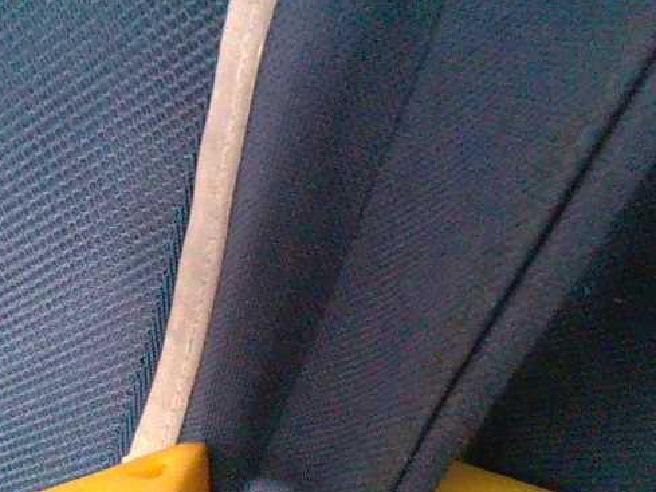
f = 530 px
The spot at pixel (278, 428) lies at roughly 8.8 centimeters from the camera.
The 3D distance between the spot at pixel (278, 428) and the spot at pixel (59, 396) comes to 5.3 centimeters.
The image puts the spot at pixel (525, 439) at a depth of 7.7 centimeters.
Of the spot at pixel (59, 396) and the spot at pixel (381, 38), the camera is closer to the spot at pixel (381, 38).
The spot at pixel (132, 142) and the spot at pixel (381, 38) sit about 4.4 centimeters from each other.
